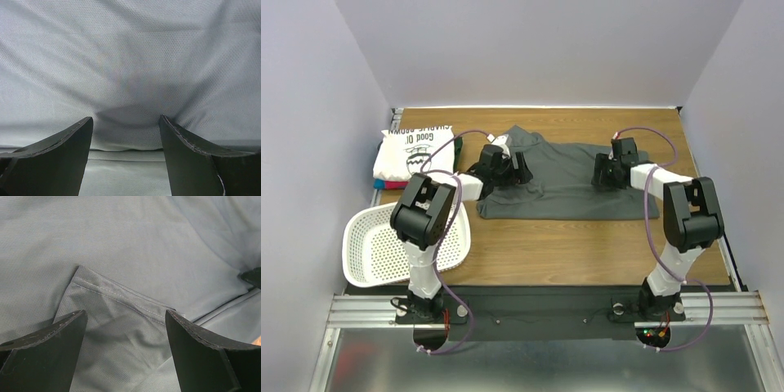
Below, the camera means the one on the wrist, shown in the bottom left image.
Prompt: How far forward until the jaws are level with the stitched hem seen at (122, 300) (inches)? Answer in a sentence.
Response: The stitched hem seen at (122, 300) is 1.0 inches ahead.

